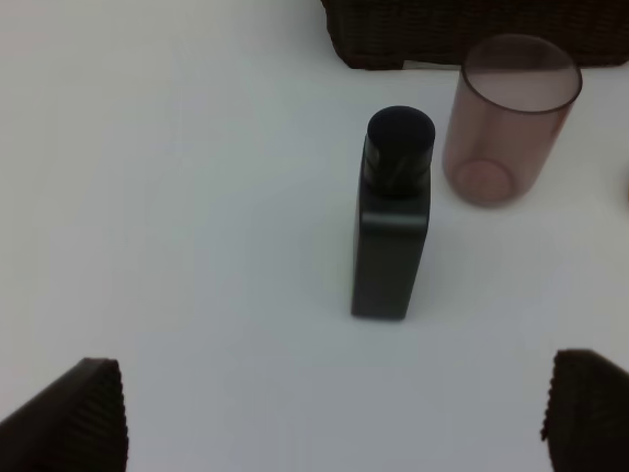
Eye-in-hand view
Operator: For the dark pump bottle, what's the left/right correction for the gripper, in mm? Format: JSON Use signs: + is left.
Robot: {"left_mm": -33}
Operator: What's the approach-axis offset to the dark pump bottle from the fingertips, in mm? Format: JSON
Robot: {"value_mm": 184}
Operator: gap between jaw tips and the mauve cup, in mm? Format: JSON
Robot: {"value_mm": 274}
